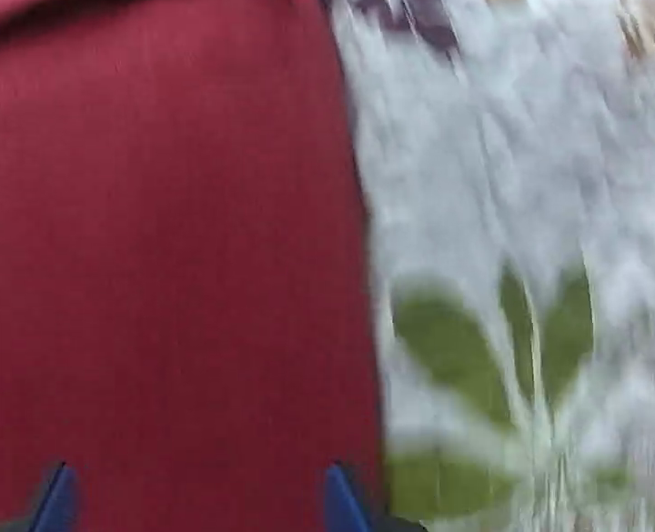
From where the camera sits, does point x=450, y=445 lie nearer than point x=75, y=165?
Yes.
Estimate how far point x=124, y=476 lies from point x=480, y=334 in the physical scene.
0.134 meters.
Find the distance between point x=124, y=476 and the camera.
0.181 meters.
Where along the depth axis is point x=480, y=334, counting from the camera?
0.182 meters.
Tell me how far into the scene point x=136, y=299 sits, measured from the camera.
0.204 meters.
